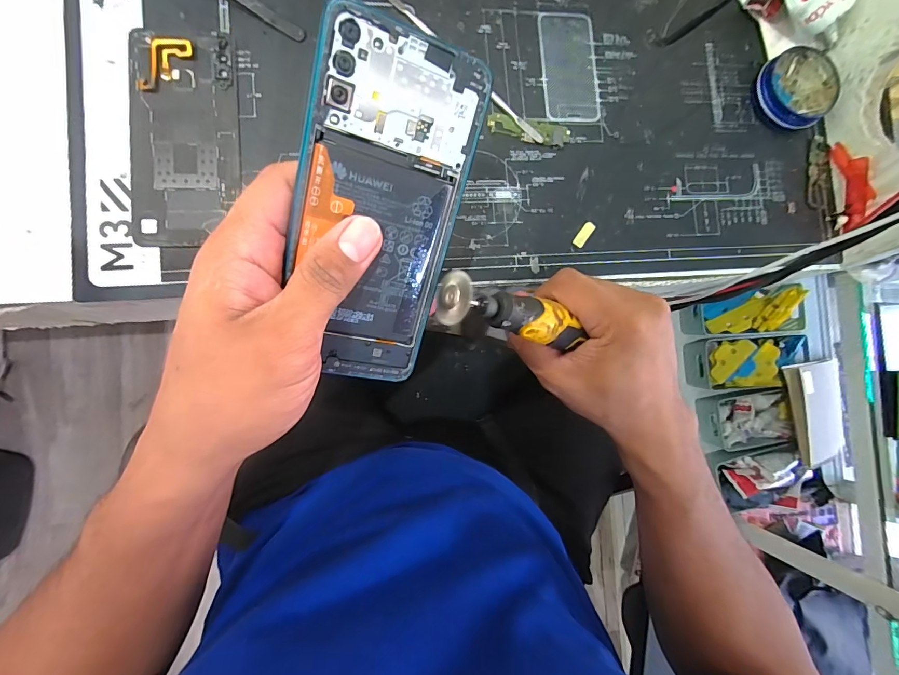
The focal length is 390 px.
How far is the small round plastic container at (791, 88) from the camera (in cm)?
32.9
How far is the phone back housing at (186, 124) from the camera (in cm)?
27.1
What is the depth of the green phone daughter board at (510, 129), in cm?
30.8
